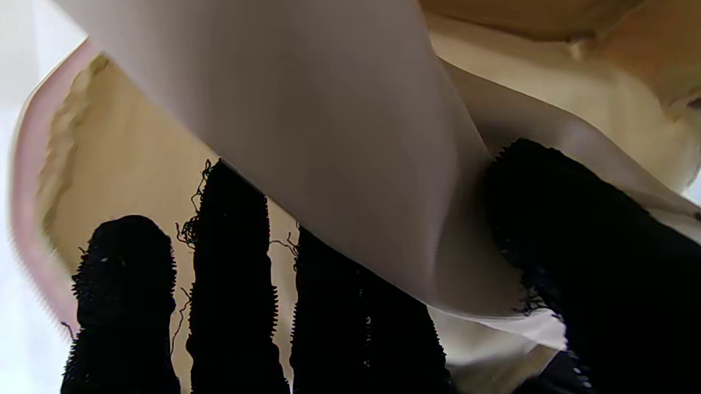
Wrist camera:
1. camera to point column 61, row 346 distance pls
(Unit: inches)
16in
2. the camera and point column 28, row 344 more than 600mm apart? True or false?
False
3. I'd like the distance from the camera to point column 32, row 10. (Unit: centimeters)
35cm
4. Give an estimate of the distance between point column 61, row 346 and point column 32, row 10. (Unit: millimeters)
336mm
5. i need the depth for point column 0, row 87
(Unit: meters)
0.33m
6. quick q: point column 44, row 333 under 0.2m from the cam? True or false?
False
